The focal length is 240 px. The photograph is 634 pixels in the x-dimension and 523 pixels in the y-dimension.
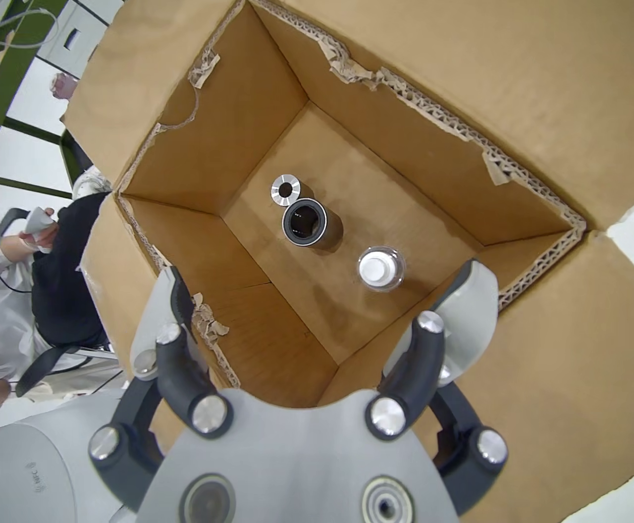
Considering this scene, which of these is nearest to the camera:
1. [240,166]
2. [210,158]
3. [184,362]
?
[184,362]

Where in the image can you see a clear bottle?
(378,267)

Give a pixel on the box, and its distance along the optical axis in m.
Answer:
(446, 75), 0.119 m

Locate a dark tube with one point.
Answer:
(304, 220)

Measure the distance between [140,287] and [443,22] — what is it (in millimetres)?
294

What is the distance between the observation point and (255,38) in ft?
0.72

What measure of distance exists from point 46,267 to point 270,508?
2.483ft

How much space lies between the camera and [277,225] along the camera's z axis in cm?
33.8

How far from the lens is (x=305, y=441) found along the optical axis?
0.05 metres

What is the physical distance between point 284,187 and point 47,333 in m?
0.71

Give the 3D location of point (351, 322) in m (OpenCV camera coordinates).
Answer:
(0.055, 0.089, 0.293)

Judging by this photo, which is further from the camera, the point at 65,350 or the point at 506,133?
the point at 65,350

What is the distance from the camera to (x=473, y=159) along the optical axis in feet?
0.43

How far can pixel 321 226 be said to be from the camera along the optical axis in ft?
0.79

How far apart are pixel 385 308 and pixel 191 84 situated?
0.31 meters

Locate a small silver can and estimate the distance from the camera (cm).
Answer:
(286, 189), 28.6 cm

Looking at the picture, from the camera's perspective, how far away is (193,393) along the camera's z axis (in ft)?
0.21

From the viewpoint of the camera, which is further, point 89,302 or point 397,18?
point 89,302

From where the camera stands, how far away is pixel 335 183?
12.11 inches

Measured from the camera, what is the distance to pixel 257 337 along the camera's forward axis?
0.23m

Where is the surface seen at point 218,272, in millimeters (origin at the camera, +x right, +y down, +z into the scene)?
(-99, 24, 266)
